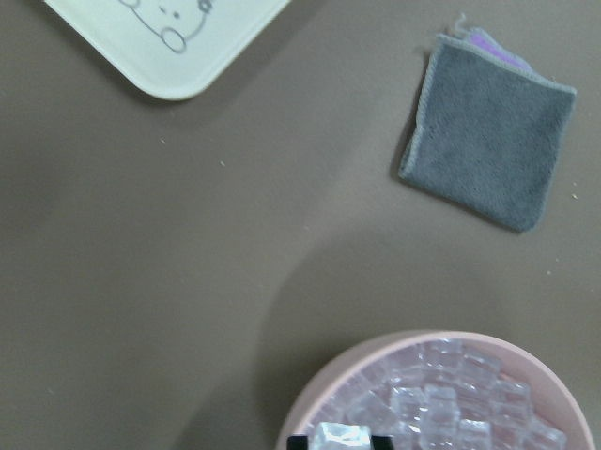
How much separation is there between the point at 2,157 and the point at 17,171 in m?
0.01

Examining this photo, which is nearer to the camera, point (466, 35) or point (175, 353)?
point (175, 353)

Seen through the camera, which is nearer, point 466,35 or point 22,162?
point 22,162

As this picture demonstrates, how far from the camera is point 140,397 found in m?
0.29

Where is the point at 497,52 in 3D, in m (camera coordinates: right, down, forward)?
(0.154, -0.136, 0.342)

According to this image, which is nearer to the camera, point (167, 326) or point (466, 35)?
point (167, 326)

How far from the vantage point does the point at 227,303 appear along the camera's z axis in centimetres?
30.7

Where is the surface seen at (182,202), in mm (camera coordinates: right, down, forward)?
(-82, -14, 300)

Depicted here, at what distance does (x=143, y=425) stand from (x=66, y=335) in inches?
3.15

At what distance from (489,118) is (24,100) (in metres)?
0.33

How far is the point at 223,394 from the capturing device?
306mm

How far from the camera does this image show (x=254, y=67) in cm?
31.0

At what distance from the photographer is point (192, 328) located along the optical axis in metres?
0.30

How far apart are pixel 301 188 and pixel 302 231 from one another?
31mm

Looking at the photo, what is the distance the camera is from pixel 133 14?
29.1cm

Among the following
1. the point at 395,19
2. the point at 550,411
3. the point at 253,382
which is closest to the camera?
the point at 550,411

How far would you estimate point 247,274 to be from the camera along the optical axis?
31.0 centimetres

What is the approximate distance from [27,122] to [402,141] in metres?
0.26

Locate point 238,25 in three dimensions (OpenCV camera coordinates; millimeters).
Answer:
(-45, -139, 305)

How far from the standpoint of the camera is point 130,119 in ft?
0.96

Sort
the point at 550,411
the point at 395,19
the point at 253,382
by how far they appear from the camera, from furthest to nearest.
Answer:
the point at 395,19 > the point at 253,382 > the point at 550,411

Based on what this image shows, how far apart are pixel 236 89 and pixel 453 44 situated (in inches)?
6.65

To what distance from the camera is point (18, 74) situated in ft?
0.91
